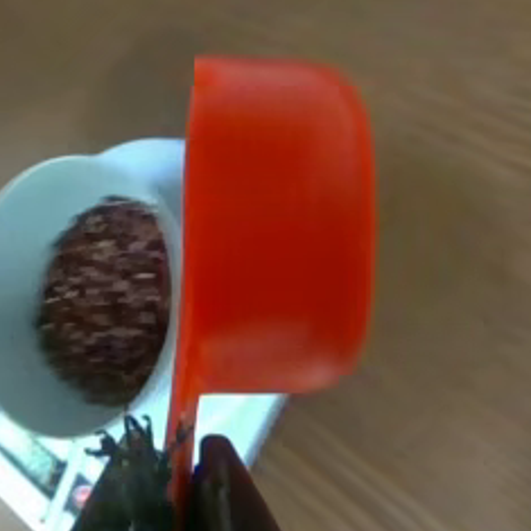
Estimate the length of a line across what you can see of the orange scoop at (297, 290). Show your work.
True size: about 2.6 cm
Edge pixels: (183, 282), (368, 295)
Size in the image = sqrt((368 - 183)^2 + (295 - 282)^2) = 185 px
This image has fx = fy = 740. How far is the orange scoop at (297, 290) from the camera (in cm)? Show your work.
Distance = focal length * true size / size in the image = 740 * 2.6 / 185 = 10.4 cm
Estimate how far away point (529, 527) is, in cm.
28.5
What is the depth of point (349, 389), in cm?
32.9
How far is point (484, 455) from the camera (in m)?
0.297
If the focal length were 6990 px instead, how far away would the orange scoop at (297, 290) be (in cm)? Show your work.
Distance = focal length * true size / size in the image = 6990 * 2.6 / 185 = 98.2 cm
